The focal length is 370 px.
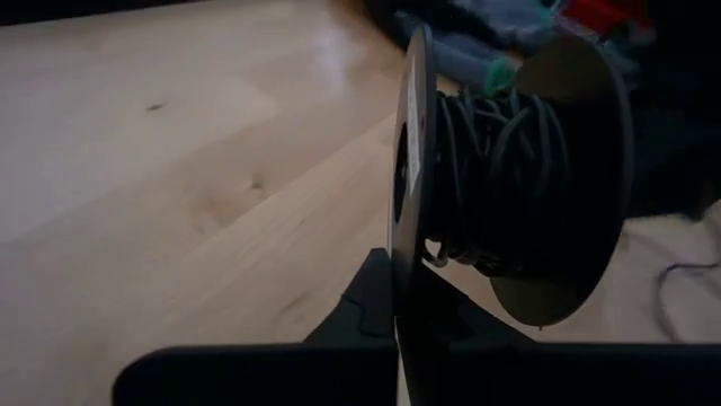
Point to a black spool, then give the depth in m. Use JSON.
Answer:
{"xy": [507, 169], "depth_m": 0.075}

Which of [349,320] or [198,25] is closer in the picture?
[349,320]

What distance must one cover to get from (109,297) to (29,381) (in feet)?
0.097

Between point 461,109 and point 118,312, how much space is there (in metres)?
0.128

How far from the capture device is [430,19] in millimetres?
342

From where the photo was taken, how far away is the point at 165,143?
0.583ft

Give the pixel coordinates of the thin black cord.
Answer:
[496,148]

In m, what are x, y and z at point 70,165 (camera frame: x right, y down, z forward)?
(-0.125, -0.017, 0.154)

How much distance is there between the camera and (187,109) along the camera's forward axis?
19.8cm

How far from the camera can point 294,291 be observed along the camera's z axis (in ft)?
0.493

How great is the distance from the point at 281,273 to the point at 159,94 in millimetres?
127

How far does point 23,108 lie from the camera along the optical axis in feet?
0.539

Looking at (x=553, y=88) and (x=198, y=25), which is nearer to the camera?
(x=553, y=88)

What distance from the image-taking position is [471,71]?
0.310 meters

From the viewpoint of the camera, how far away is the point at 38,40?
19.6 centimetres

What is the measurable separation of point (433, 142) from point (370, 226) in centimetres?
12.3

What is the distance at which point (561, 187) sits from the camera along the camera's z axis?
74 mm

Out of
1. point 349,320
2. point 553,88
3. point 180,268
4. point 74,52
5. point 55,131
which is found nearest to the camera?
point 349,320

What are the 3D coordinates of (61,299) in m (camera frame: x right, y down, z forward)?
(-0.101, 0.031, 0.121)
